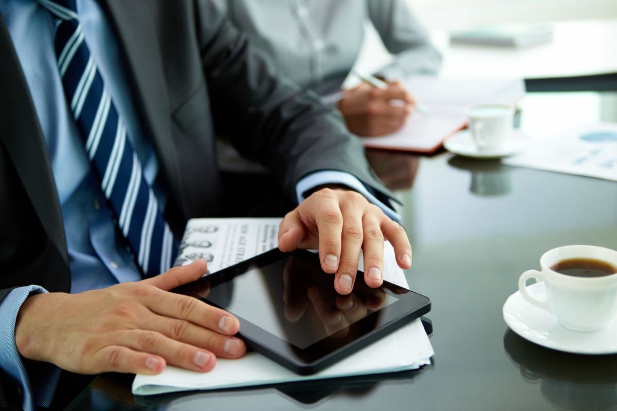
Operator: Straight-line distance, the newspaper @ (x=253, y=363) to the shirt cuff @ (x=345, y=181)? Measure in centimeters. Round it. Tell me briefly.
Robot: Straight-line distance, the newspaper @ (x=253, y=363) to the shirt cuff @ (x=345, y=181): 27 cm.
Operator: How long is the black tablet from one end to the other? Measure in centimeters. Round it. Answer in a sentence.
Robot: Measured end to end, the black tablet is approximately 18 cm.
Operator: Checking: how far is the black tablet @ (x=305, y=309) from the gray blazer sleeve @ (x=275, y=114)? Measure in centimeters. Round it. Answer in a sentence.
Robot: Taking depth into account, the black tablet @ (x=305, y=309) and the gray blazer sleeve @ (x=275, y=114) are 43 cm apart.
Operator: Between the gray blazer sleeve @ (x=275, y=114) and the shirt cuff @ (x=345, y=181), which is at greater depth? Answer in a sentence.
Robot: Of the gray blazer sleeve @ (x=275, y=114) and the shirt cuff @ (x=345, y=181), the one sitting further away is the gray blazer sleeve.
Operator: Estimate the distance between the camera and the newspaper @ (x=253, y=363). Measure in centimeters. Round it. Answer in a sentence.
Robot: From the viewpoint of this photo, the newspaper @ (x=253, y=363) is 63 cm away.
